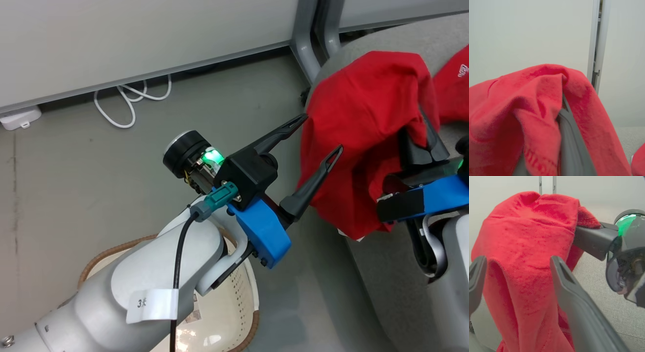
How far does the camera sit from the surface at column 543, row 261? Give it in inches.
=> Approx. 5.0 inches.
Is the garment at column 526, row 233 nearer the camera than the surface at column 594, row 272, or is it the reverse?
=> The garment at column 526, row 233.
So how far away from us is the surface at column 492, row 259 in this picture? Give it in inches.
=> Approx. 4.5 inches.
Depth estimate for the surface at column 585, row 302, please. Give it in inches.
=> Approx. 3.1 inches.
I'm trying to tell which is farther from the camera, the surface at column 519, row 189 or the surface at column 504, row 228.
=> The surface at column 519, row 189.
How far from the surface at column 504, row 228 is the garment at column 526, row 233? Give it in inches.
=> Approx. 0.7 inches.
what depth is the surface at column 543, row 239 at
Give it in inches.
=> Approx. 5.2 inches.
